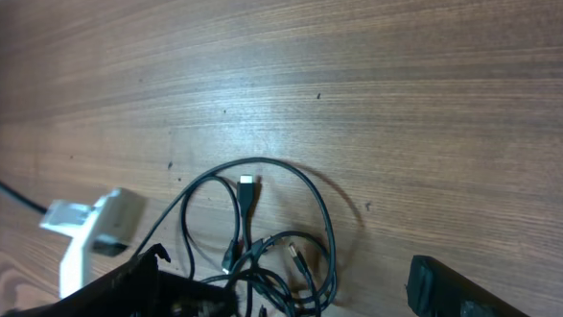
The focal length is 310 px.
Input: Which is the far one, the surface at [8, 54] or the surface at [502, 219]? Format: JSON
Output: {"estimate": "surface at [8, 54]"}
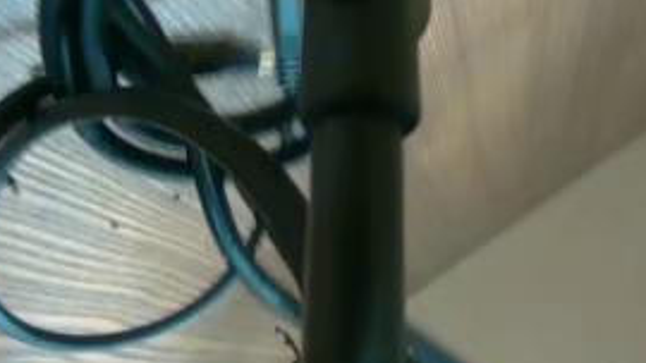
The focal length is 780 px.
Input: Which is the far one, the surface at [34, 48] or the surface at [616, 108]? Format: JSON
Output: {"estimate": "surface at [616, 108]"}
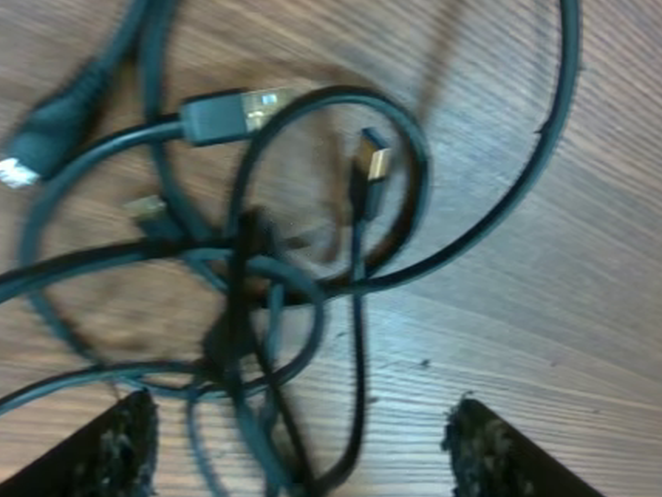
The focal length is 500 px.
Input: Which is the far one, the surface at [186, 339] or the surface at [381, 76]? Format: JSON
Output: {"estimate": "surface at [186, 339]"}
